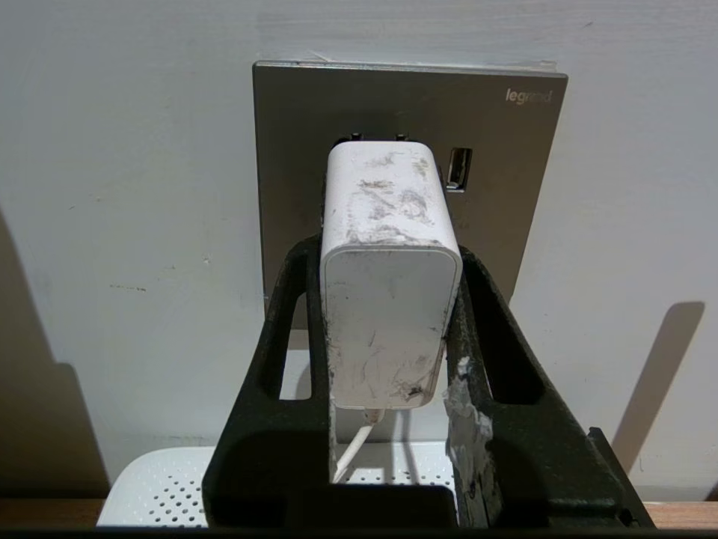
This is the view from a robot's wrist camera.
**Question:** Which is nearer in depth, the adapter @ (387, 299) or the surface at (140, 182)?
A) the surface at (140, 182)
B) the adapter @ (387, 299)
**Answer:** B) the adapter @ (387, 299)

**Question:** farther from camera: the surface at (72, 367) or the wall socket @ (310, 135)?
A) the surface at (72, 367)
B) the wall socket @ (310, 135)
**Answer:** A) the surface at (72, 367)

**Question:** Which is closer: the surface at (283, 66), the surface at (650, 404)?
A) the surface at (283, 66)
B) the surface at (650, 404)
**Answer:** A) the surface at (283, 66)

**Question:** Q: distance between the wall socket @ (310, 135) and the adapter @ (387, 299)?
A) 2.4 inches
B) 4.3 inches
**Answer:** A) 2.4 inches

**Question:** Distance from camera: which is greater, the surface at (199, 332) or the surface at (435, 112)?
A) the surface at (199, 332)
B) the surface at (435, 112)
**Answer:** A) the surface at (199, 332)

